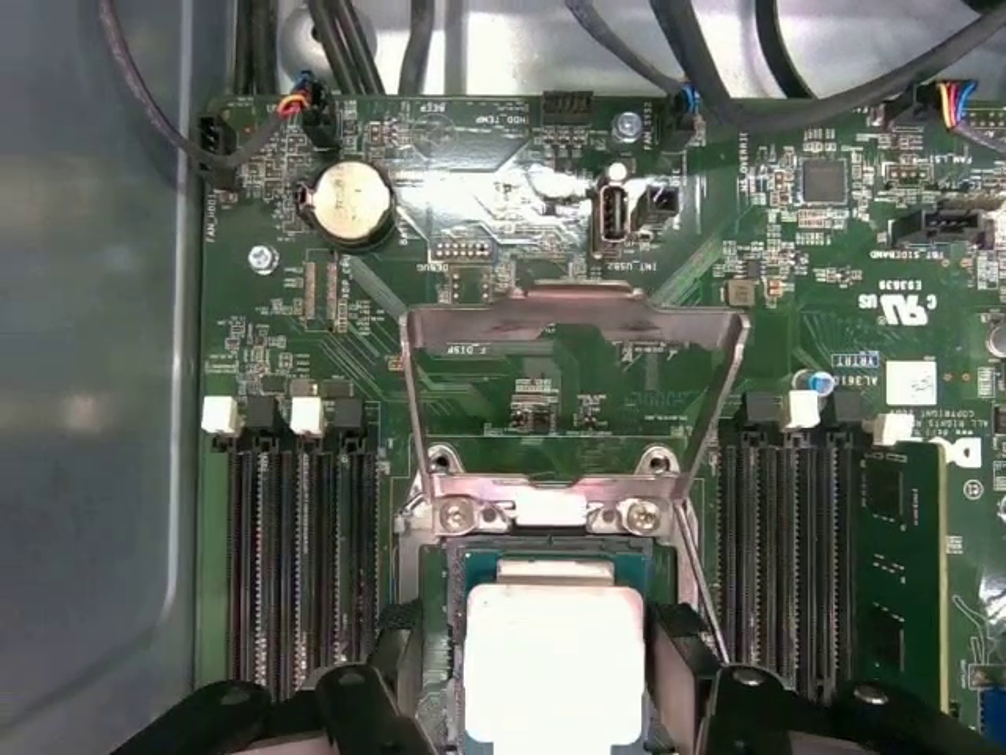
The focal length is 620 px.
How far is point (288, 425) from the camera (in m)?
0.152
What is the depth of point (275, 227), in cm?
16.3
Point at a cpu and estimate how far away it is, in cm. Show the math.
Position in the image: (555, 666)
Endpoints: (462, 656), (645, 656)
Apparent size = 645 - 462 = 183 px
Physical size ≈ 4.2 cm
Depth = focal length · physical size / apparent size = 620 · 4.2 / 183 = 14.2 cm
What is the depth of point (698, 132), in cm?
16.4
